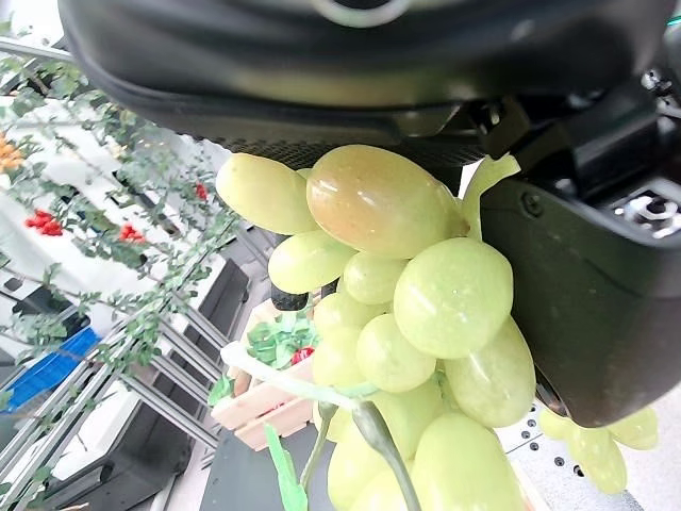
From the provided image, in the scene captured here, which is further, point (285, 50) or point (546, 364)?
point (546, 364)

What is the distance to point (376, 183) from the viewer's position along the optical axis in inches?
2.72

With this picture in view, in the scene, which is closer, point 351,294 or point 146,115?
point 146,115

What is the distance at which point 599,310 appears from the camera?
0.198 feet

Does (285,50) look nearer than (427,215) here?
Yes

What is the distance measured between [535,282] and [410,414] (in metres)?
0.044

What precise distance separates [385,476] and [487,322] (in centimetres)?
5.4

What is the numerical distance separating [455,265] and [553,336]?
0.097 ft

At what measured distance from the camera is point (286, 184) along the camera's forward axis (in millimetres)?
92

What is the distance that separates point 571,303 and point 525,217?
19 mm

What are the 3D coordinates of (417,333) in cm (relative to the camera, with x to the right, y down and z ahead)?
(1.3, 1.4, 6.6)

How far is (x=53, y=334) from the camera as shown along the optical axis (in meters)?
0.956

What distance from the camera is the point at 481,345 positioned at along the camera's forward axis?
0.067 meters

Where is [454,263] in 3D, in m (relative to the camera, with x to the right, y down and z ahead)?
(0.020, -0.001, 0.065)

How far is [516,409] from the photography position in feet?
0.255

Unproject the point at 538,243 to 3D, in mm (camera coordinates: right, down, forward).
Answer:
(37, -5, 65)

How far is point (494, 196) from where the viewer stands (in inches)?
2.73

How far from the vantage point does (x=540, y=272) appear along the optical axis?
68mm

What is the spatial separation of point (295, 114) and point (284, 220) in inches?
1.64

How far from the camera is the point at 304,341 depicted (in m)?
0.826

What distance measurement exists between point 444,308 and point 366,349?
0.026 metres
